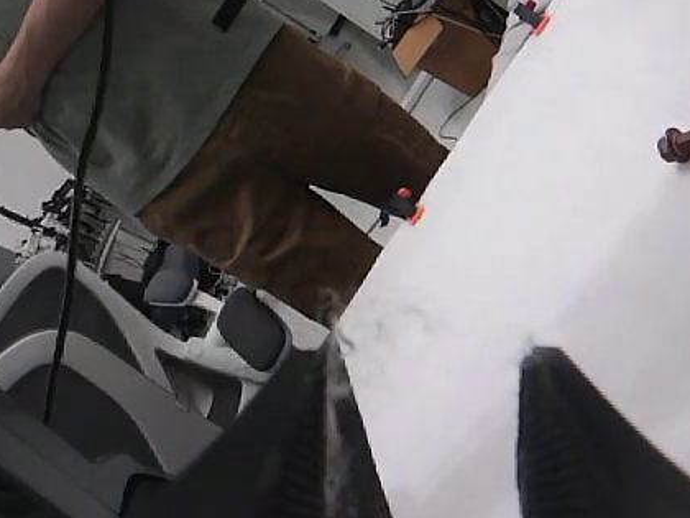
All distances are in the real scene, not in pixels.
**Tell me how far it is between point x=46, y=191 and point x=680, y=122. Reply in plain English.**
The vector from point x=46, y=191 to point x=680, y=122 has a length of 3.092 m.

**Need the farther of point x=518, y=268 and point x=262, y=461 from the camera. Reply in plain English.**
Checking point x=518, y=268 against point x=262, y=461, the farther from the camera turns out to be point x=518, y=268.

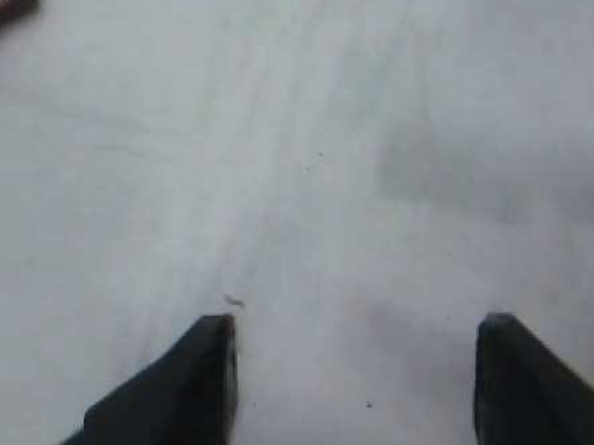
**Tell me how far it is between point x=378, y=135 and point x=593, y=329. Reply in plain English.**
The vector from point x=378, y=135 to point x=593, y=329 has a length of 0.079 m.

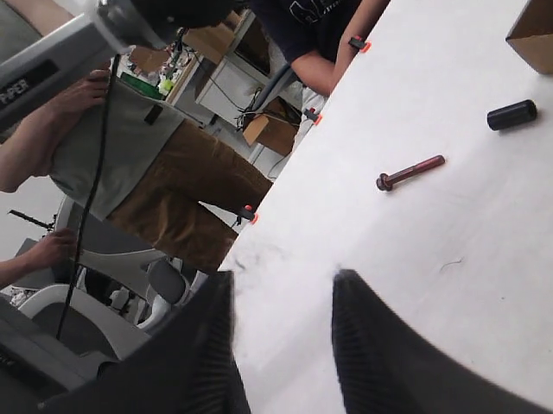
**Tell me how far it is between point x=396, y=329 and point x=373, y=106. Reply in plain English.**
The vector from point x=396, y=329 to point x=373, y=106 has a length of 0.467 m.

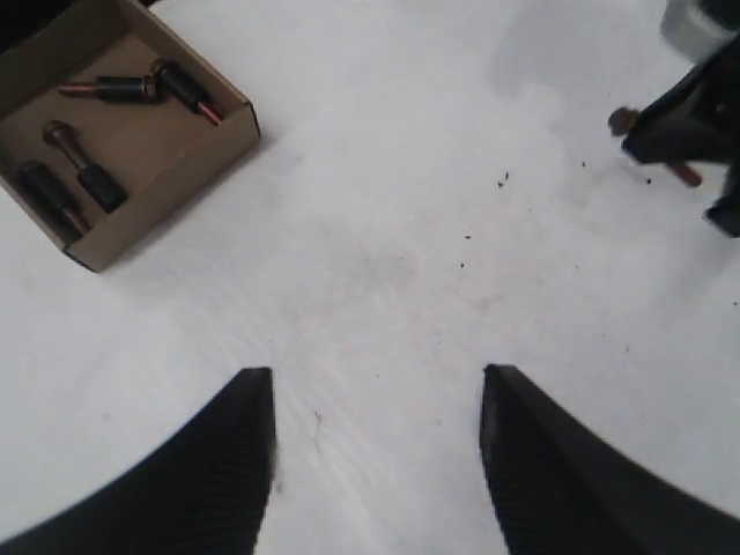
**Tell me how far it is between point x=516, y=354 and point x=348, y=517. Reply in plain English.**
The vector from point x=516, y=354 to point x=348, y=517 has a length of 0.145 m.

